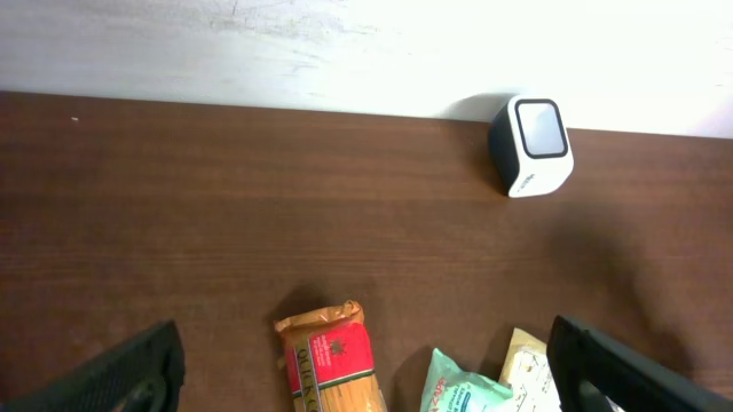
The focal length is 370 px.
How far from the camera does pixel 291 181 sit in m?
0.479

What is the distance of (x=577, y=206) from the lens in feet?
1.818

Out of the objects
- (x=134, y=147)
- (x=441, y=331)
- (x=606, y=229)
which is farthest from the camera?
(x=606, y=229)

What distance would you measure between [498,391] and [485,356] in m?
0.052

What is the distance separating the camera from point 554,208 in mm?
544

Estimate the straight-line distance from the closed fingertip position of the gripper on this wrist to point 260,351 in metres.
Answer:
0.317

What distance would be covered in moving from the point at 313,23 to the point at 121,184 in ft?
0.959

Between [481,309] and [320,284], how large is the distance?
7.63 inches

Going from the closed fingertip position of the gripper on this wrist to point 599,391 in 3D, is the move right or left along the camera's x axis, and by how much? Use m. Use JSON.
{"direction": "right", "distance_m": 0.045}

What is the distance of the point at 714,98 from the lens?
0.610m

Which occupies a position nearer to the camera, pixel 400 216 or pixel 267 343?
pixel 267 343

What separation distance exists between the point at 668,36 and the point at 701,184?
300 mm

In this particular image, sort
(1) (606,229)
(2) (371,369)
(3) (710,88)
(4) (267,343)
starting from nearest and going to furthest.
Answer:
(2) (371,369) → (4) (267,343) → (1) (606,229) → (3) (710,88)

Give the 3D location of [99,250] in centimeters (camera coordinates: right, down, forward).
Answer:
(-28.5, 4.5, 39.0)

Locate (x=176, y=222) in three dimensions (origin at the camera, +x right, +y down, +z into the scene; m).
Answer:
(-0.218, 0.017, 0.422)

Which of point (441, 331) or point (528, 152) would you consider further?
point (528, 152)

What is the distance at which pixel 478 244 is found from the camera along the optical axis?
48.7 cm

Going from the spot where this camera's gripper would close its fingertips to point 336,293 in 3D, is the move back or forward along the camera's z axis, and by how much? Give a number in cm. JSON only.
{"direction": "forward", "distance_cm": 32.3}

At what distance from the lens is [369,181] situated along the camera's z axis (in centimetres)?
50.3

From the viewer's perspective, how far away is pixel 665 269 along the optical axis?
527 mm

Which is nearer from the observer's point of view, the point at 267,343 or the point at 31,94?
the point at 267,343

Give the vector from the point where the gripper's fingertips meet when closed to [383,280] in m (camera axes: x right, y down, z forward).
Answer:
(0.018, 0.052, 0.341)

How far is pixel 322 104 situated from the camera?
1.785ft

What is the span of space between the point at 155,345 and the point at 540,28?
1.724 ft

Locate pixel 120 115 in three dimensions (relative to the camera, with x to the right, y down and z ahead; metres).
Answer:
(-0.321, -0.120, 0.478)

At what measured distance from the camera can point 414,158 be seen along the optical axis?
53.9 centimetres

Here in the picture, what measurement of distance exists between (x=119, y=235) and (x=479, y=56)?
0.487m
